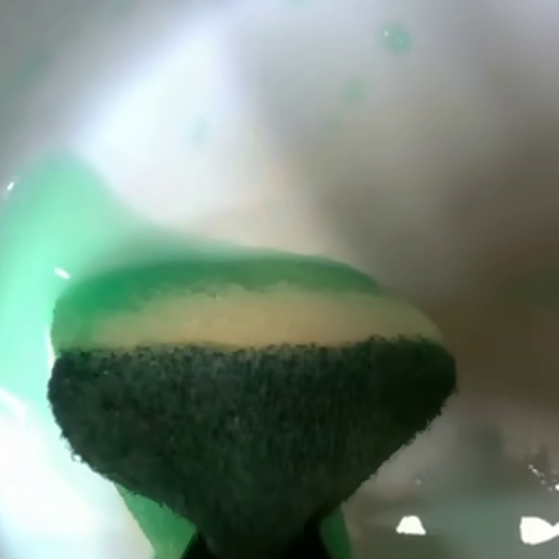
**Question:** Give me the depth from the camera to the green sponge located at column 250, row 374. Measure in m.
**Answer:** 0.078 metres

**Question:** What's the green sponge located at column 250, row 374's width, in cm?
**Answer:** 4.9 centimetres

